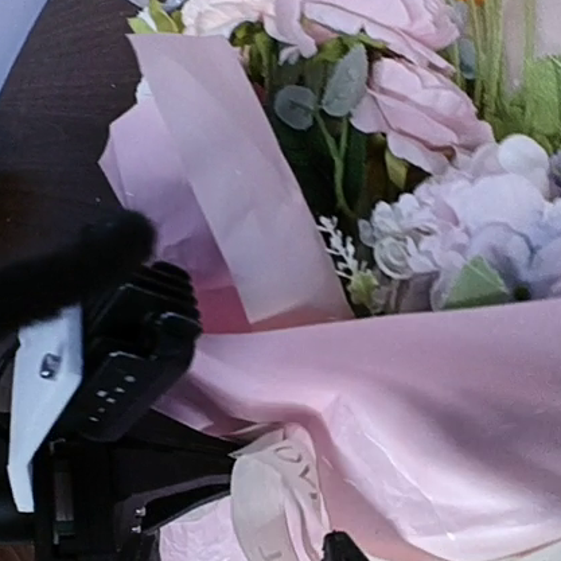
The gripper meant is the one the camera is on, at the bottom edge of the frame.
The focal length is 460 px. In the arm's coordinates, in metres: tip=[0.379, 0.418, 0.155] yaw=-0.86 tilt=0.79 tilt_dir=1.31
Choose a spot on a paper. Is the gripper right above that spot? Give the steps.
Paper: at (440, 421)
Going straight down, the gripper lands at: (335, 499)
Offset right in the picture ≈ 0.039 m
Offset up in the picture ≈ 0.027 m
Picture right, in the arm's axes = (cos(yaw), sin(yaw)) = (cos(-0.86), sin(-0.86)) = (0.652, -0.758)
Picture up, in the arm's axes = (-sin(yaw), cos(yaw)) = (0.758, 0.652)
Move = offset right · picture right + offset up · picture up = 0.039 · (0.652, -0.758) + 0.027 · (0.758, 0.652) = (0.046, -0.012) m
New position = tip + move = (0.379, 0.418) + (0.046, -0.012) = (0.425, 0.406) m
Distance to move = √(0.046² + (-0.012)²) = 0.048 m
Lined up (within 0.02 m)? 0.048 ≥ 0.02, so no
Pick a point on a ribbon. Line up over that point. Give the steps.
Ribbon: at (279, 515)
Going straight down, the gripper lands at: (335, 499)
Offset right in the picture ≈ -0.028 m
Offset up in the picture ≈ -0.011 m
Picture right, in the arm's axes = (cos(yaw), sin(yaw)) = (cos(-0.86), sin(-0.86)) = (0.652, -0.758)
Picture up, in the arm's axes = (-sin(yaw), cos(yaw)) = (0.758, 0.652)
Move = offset right · picture right + offset up · picture up = -0.028 · (0.652, -0.758) + (-0.011) · (0.758, 0.652) = (-0.027, 0.014) m
New position = tip + move = (0.379, 0.418) + (-0.027, 0.014) = (0.352, 0.432) m
Distance to move = √((-0.027)² + 0.014²) = 0.030 m
Lined up before the move (within 0.02 m)? 0.030 ≥ 0.02, so no
